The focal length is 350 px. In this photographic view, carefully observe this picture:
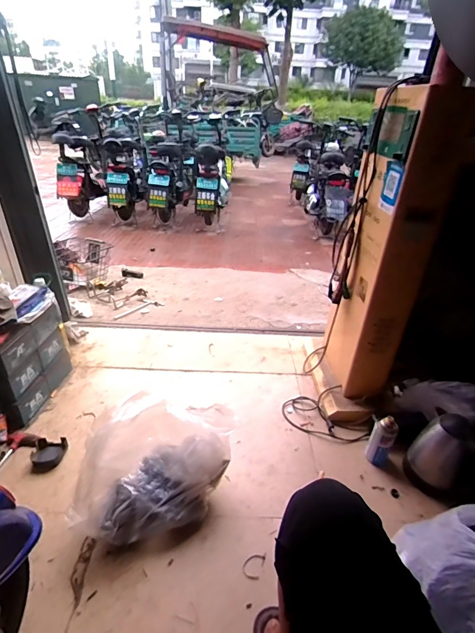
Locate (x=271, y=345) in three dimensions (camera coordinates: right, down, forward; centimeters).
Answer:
(15.2, 13.0, 155.8)

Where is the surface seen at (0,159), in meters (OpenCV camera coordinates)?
(-0.840, -0.557, 1.245)

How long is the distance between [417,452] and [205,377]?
0.747 meters

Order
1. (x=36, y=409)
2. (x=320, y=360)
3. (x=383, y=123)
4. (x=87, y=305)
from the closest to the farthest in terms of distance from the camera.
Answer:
(x=383, y=123), (x=36, y=409), (x=320, y=360), (x=87, y=305)

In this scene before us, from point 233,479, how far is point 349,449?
388 mm

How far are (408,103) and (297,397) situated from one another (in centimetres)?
95.2

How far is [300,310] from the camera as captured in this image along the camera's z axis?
6.223ft

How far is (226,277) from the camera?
2275mm

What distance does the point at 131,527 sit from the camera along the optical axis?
80.9 centimetres

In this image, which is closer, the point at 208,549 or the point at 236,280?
the point at 208,549

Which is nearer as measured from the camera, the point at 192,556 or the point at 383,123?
the point at 192,556

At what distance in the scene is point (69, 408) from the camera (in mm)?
1193

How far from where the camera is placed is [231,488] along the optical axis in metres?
0.988

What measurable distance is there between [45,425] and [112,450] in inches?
14.93

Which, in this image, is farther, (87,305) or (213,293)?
(213,293)

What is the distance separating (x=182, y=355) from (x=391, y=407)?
81.4cm

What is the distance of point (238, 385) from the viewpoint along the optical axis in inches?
51.81

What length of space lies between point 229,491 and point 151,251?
6.879 feet

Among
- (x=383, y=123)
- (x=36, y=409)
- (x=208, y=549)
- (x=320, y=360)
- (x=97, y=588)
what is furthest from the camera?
(x=320, y=360)

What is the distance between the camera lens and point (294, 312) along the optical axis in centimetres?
185.2

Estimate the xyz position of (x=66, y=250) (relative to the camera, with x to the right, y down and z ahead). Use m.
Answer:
(-1.132, -0.436, 2.322)

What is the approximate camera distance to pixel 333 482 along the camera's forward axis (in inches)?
19.05

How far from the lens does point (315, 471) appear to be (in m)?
1.059
